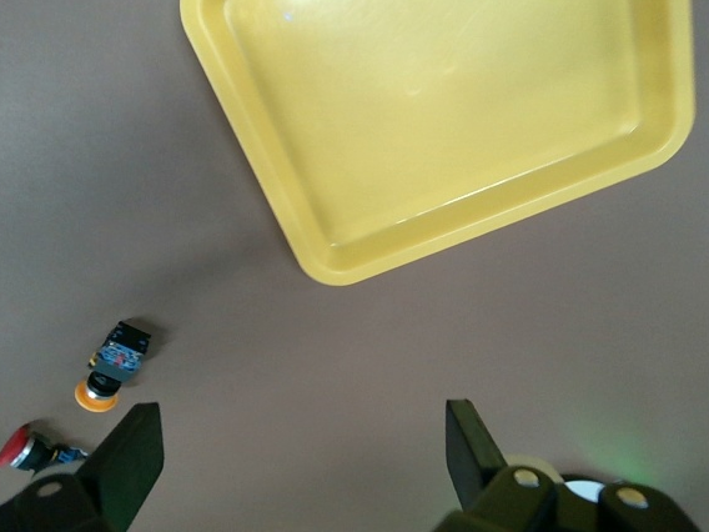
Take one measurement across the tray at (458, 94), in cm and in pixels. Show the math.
True size ≈ 35.7 cm
Opposite edges: (224, 109), (694, 109)
Size in pixels = 694 − 224 = 470 px
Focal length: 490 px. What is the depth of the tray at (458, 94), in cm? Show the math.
Depth = focal length × true size ÷ size in pixels = 490 × 35.7 ÷ 470 = 37.2 cm
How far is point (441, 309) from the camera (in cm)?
46.5
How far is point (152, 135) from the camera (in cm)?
37.3
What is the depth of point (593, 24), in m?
0.36
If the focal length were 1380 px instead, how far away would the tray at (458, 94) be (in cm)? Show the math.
Depth = focal length × true size ÷ size in pixels = 1380 × 35.7 ÷ 470 = 104.8 cm
